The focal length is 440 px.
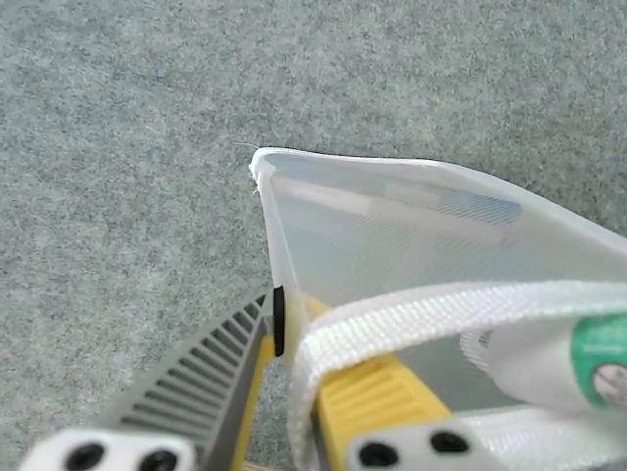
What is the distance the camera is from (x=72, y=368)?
0.28 metres

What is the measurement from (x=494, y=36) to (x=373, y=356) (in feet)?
0.99

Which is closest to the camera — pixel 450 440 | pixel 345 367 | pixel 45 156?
pixel 450 440

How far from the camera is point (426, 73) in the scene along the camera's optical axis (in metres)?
0.31

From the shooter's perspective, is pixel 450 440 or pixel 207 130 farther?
pixel 207 130

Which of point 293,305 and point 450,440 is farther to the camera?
point 293,305

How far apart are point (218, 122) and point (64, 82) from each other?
96 mm

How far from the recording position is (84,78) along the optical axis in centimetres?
27.9

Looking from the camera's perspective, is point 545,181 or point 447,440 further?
point 545,181

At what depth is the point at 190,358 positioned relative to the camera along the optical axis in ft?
0.30

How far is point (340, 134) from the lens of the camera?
0.30 metres

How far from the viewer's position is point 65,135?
27.7cm

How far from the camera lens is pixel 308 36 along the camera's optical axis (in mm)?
298

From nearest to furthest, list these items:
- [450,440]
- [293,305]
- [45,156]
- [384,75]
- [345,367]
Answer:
[450,440]
[345,367]
[293,305]
[45,156]
[384,75]

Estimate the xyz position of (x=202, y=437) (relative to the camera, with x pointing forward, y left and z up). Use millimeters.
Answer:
(75, 17, -34)

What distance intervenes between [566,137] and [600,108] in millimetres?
36

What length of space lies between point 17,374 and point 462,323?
0.28 metres

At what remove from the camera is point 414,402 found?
0.08m

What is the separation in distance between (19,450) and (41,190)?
0.16 meters

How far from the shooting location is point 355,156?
0.30 metres

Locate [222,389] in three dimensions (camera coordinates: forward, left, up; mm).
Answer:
(87, 16, -31)

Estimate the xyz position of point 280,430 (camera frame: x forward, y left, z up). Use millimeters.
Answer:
(293, 16, -130)
